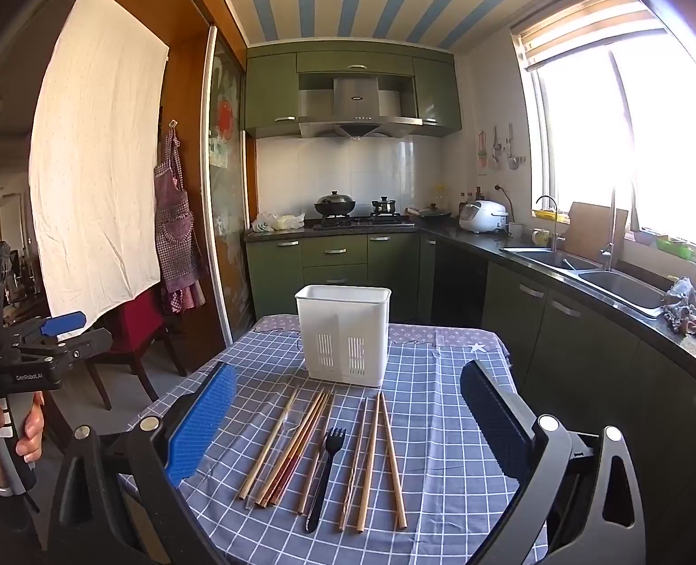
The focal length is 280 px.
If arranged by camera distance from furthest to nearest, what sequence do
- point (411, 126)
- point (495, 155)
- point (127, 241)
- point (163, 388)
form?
point (411, 126) → point (495, 155) → point (163, 388) → point (127, 241)

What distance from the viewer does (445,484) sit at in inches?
9.65

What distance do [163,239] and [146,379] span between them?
74.6 cm

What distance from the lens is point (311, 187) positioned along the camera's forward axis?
2.31 metres

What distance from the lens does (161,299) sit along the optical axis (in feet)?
4.51

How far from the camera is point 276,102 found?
173.0cm

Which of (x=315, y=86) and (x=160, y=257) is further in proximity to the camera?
(x=315, y=86)

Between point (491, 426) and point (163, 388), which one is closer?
point (491, 426)

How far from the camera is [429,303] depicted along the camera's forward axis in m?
1.92

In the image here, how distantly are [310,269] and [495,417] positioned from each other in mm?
1937

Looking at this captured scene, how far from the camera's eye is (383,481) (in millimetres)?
262

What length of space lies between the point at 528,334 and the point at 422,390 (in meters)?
0.70

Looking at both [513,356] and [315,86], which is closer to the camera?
[513,356]

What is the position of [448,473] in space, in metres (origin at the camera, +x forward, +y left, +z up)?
(0.259, -0.123, -0.230)

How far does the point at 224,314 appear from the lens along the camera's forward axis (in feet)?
4.59

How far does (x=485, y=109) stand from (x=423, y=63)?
66.4 centimetres

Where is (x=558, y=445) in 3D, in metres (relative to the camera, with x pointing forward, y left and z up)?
(0.050, -0.060, -0.045)

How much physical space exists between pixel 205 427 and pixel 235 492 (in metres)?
0.26

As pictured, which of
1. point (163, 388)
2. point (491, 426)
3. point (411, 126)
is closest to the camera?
point (491, 426)

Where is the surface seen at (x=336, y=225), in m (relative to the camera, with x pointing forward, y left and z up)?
(2.096, 0.087, 0.441)

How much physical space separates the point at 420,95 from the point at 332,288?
6.968ft

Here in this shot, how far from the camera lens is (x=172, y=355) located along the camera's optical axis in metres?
1.48

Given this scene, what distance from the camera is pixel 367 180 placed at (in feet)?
7.71
